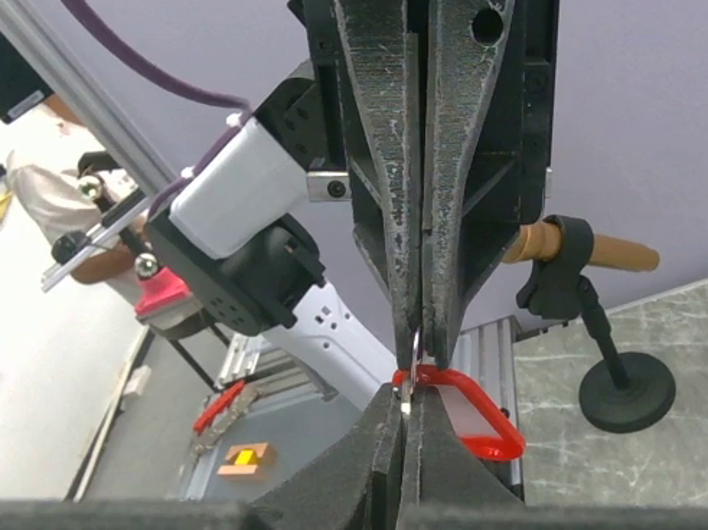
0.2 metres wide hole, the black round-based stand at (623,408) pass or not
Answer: Yes.
